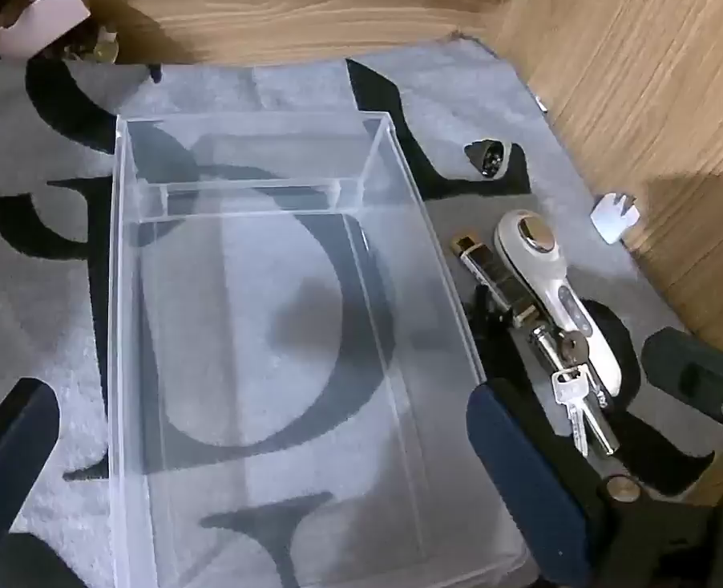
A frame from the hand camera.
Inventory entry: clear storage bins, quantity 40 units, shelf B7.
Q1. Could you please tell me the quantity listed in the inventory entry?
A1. 40 units.

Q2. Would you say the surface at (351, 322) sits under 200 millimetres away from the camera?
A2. Nope

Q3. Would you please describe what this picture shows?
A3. An empty clear plastic container sits on a grey cloth with large black lettering, with keys, a white handheld device and other small items to its right, and dark gripper fingers at the edges of the view.

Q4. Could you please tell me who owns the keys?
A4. Sorry, the photo can't show that.

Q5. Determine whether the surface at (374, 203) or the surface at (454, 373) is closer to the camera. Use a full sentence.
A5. Comparing the surface at (374, 203) and the surface at (454, 373), the smaller distance from the camera belongs to the surface at (454, 373).

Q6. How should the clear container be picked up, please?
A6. Please grip it gently by a side wall and lift it slowly, so the plastic doesn't crack.

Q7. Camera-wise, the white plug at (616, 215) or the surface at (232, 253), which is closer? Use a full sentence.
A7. Between the white plug at (616, 215) and the surface at (232, 253), the one closer to the camera is the surface at (232, 253).

